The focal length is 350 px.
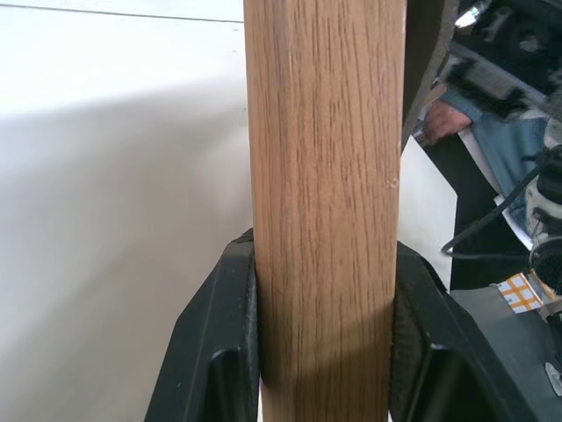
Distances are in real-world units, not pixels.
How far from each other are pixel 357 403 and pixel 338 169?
4.9cm

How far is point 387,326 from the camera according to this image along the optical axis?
70 millimetres

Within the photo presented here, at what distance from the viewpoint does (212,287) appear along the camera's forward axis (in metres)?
0.069

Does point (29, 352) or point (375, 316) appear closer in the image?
point (375, 316)

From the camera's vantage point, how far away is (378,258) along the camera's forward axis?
68mm

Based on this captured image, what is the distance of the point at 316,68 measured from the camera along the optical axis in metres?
0.067

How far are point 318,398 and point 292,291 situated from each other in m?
0.025

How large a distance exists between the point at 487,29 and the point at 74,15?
0.254 metres

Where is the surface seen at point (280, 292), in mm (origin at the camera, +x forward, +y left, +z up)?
(68, 0, -16)

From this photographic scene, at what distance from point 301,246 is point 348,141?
0.073 feet

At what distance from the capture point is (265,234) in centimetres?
7.0

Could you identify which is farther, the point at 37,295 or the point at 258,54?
the point at 37,295

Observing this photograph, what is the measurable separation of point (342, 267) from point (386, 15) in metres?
0.050

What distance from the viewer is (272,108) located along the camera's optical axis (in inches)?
2.66

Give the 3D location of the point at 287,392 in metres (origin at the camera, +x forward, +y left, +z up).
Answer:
(0.072, -0.001, -0.038)

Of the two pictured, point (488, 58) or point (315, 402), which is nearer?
point (315, 402)

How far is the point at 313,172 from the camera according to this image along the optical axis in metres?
0.067

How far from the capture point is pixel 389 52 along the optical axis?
0.067m

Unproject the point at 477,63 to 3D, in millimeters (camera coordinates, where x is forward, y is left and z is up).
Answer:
(121, -69, 52)

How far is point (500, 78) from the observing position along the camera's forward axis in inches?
4.66

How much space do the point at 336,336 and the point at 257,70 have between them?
0.183 ft
